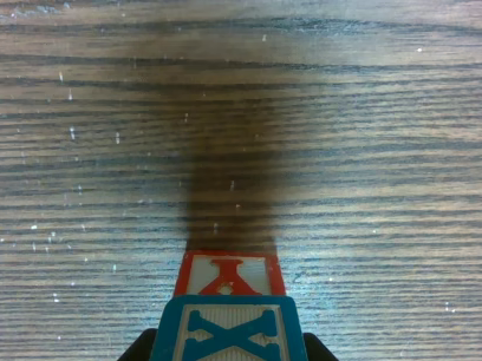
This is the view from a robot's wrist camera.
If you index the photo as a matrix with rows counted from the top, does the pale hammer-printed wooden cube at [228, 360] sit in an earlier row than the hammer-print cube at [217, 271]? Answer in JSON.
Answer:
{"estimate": "no"}
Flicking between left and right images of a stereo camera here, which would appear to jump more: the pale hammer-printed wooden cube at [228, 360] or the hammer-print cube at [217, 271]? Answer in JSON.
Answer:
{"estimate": "the pale hammer-printed wooden cube"}
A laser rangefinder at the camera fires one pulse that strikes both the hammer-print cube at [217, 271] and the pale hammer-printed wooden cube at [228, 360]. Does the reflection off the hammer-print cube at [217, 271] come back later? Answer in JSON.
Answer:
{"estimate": "yes"}
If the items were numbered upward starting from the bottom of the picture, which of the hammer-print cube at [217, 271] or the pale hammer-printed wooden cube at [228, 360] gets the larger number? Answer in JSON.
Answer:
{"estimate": "the hammer-print cube"}
